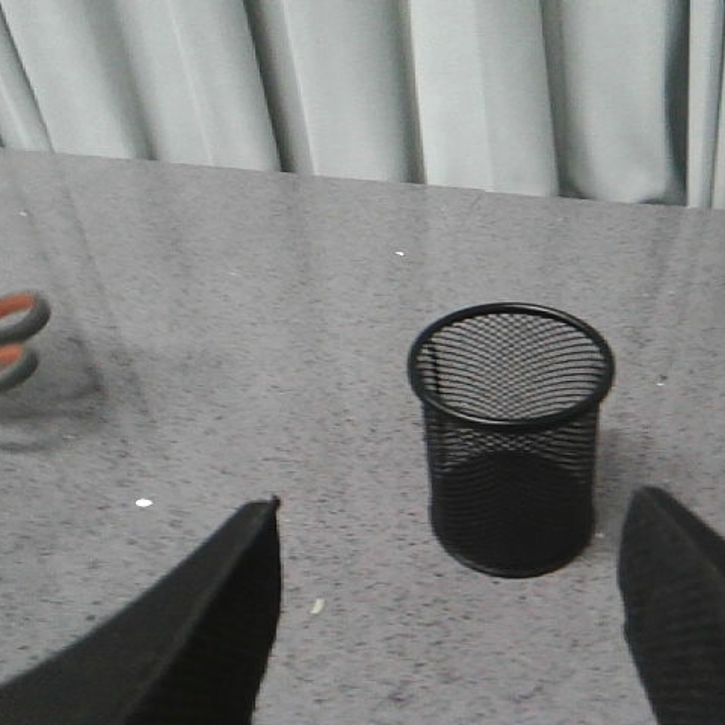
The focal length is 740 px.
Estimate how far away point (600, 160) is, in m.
0.703
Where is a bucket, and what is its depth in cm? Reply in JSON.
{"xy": [512, 440], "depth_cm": 29.7}
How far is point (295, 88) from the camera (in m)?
0.713
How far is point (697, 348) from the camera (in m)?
0.483
